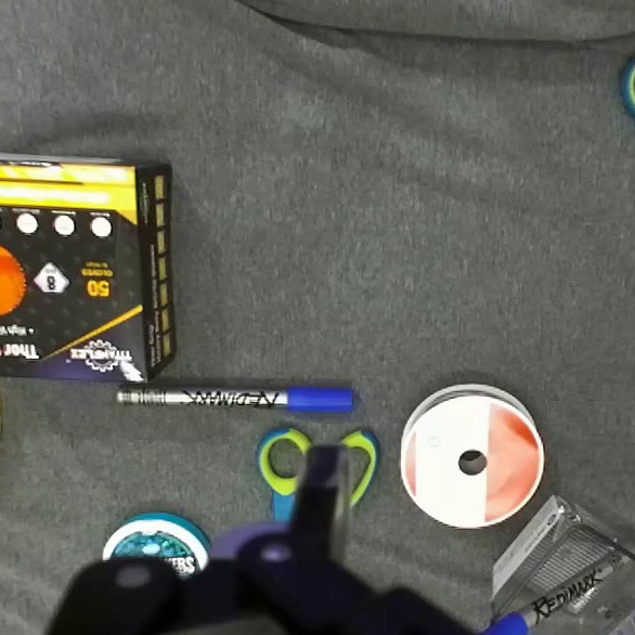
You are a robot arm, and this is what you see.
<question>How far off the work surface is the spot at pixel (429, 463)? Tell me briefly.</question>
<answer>Measured up from the work surface, the spot at pixel (429, 463) is at 0.9 inches.</answer>
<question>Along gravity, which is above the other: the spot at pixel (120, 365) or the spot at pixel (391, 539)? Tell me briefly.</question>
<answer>The one that's higher is the spot at pixel (120, 365).</answer>
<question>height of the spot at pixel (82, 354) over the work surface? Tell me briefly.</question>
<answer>Measured up from the work surface, the spot at pixel (82, 354) is at 2.2 inches.</answer>
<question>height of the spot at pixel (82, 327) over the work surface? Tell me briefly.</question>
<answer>Relative to the work surface, the height of the spot at pixel (82, 327) is 2.3 inches.</answer>
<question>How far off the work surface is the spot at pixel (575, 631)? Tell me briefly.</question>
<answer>Measured up from the work surface, the spot at pixel (575, 631) is at 0.7 inches.</answer>
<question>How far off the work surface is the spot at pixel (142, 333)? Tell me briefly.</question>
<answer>The spot at pixel (142, 333) is 2.2 inches above the work surface.</answer>
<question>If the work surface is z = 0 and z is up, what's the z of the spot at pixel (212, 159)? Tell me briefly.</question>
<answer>Measured up from the work surface, the spot at pixel (212, 159) is at 0.0 inches.</answer>
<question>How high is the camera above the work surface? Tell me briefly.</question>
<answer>The lens's height over the work surface is 21.0 inches.</answer>
